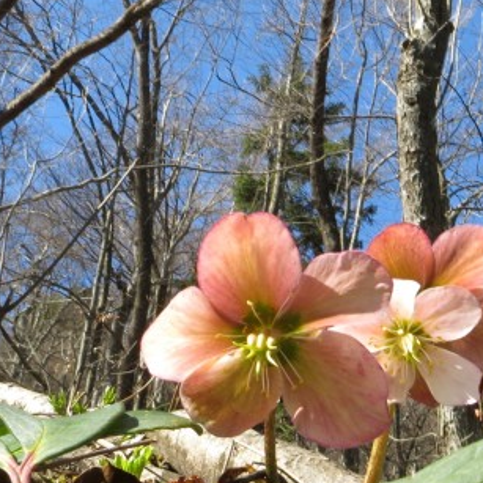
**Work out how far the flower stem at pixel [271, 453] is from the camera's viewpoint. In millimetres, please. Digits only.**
357

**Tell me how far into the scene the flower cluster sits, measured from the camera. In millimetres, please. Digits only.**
330

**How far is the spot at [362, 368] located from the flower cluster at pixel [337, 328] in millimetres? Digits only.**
12

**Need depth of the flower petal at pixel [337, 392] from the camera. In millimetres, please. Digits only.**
330

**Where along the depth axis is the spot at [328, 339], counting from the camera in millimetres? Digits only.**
328

